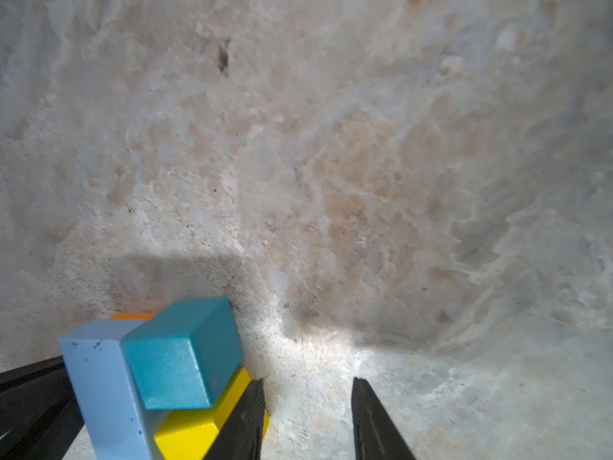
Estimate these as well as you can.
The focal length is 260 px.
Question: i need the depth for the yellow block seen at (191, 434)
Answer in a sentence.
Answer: From the look of it, the yellow block seen at (191, 434) is 9.4 centimeters from the camera.

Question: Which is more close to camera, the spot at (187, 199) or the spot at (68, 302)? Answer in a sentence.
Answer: Of the spot at (68, 302) and the spot at (187, 199), the one nearer the lens is the spot at (187, 199).

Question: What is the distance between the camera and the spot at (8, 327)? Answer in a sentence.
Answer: The camera is separated from the spot at (8, 327) by 14.1 centimeters.

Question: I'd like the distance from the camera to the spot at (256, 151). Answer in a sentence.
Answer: The distance from the camera to the spot at (256, 151) is 10.2 centimeters.

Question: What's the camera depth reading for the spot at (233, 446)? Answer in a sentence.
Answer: The range from the camera to the spot at (233, 446) is 6.1 centimeters.

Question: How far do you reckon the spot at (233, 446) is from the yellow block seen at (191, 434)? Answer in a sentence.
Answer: A straight line from the spot at (233, 446) to the yellow block seen at (191, 434) would be 4.8 centimeters long.

